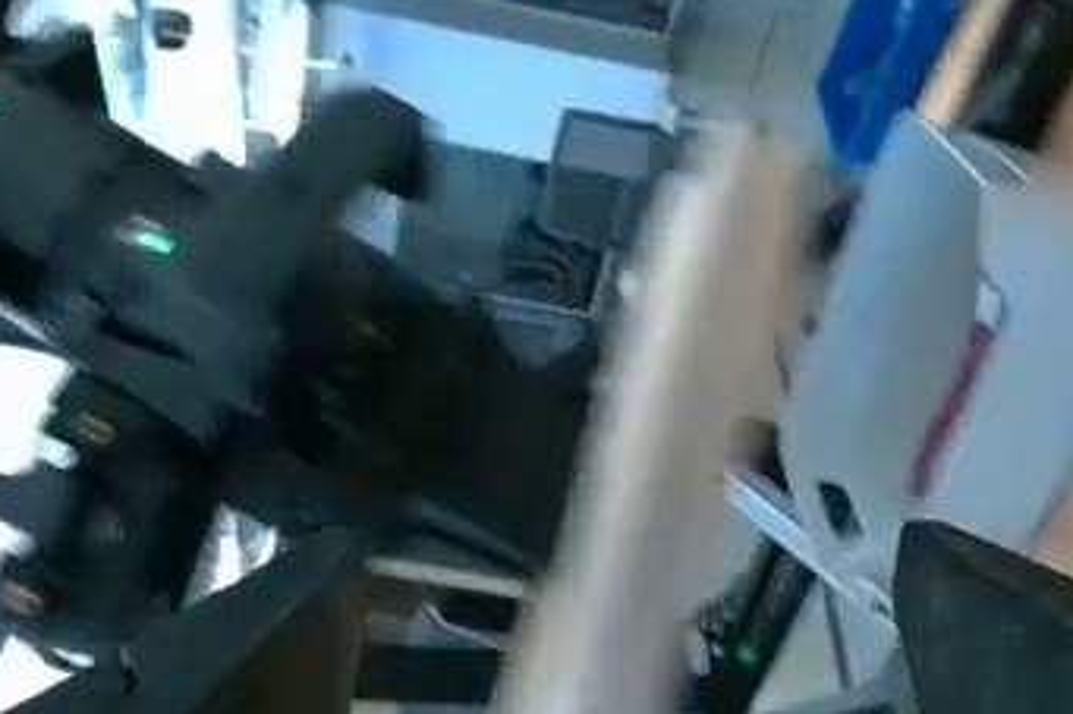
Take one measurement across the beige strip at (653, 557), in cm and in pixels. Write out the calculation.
True size ≈ 2.3 cm
Edge pixels: (561, 528), (714, 577)
Apparent size = √((714 - 561)² + (577 - 528)²) = 161 px
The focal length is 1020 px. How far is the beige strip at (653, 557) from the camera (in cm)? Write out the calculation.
Depth = focal length × true size / apparent size = 1020 × 2.3 / 161 = 14.6 cm
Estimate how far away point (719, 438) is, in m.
0.14
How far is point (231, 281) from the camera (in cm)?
16.0
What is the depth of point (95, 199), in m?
0.23
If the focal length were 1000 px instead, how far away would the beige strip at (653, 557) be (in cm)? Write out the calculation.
Depth = focal length × true size / apparent size = 1000 × 2.3 / 161 = 14.3 cm
